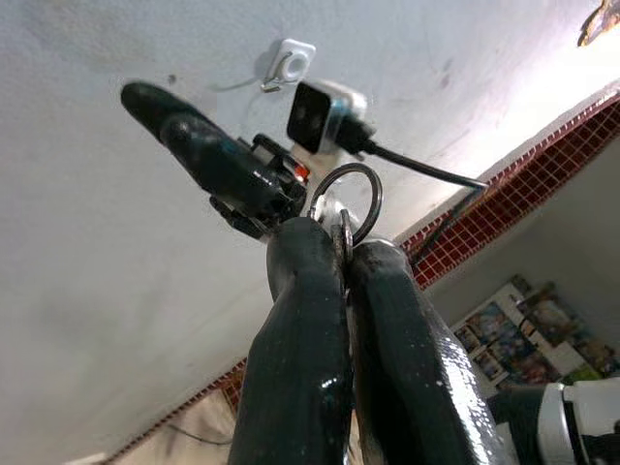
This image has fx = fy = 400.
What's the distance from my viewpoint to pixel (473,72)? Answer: 64.1 cm
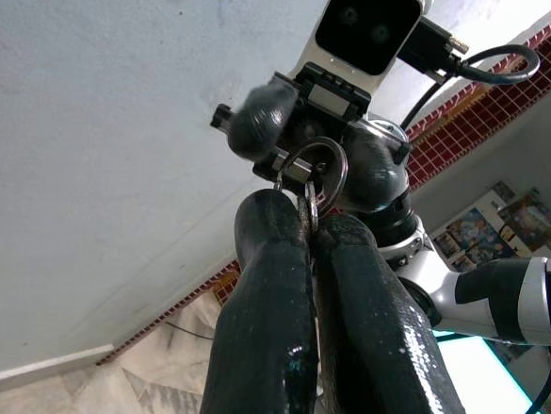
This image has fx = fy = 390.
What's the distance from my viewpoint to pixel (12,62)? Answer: 31.3 cm
